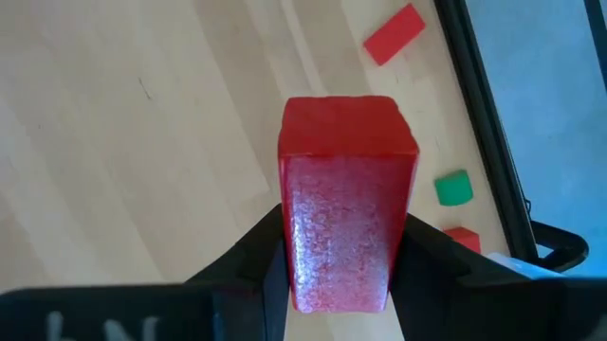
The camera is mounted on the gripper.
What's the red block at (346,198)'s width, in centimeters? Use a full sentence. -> The width across the red block at (346,198) works out to 3.0 cm.
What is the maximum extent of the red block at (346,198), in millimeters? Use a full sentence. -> At its longest, the red block at (346,198) measures roughly 66 mm.
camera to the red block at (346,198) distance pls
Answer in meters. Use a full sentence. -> Seen from the camera, the red block at (346,198) lies at a depth of 0.072 m.
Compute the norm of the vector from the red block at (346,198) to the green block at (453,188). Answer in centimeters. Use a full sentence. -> The red block at (346,198) and the green block at (453,188) are 31.4 cm apart.
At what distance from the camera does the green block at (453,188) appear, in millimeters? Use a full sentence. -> Relative to the camera, the green block at (453,188) sits at a depth of 342 mm.
